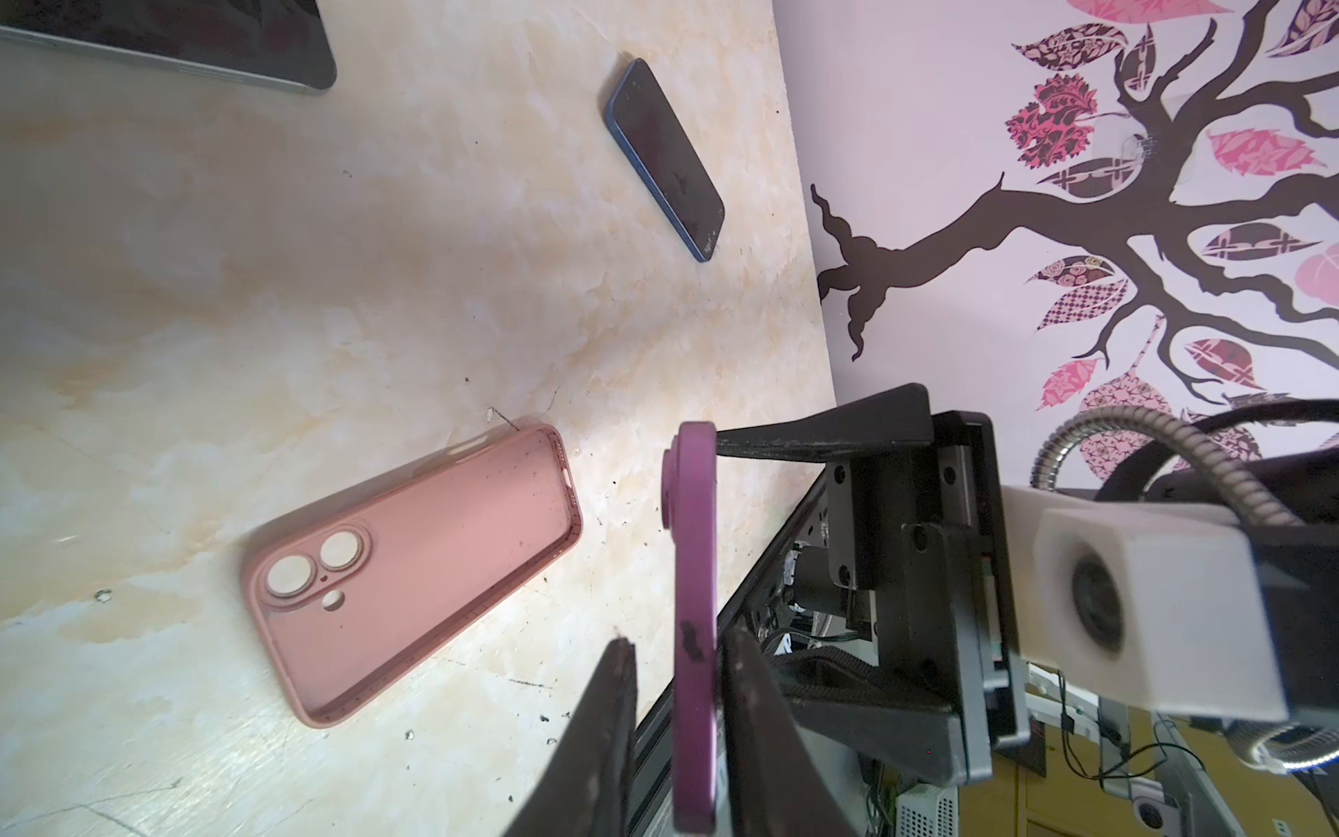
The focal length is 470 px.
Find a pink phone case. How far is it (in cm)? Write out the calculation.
Location: (434, 550)
Edges: (388, 493), (455, 634)
Apparent size = √((455 - 388)² + (634 - 493)²) = 156 px
True size ≈ 7.4 cm
Depth = focal length · true size / apparent size = 470 · 7.4 / 156 = 22.3 cm
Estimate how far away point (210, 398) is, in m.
0.169
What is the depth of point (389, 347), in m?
0.218
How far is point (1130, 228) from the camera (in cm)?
51.5
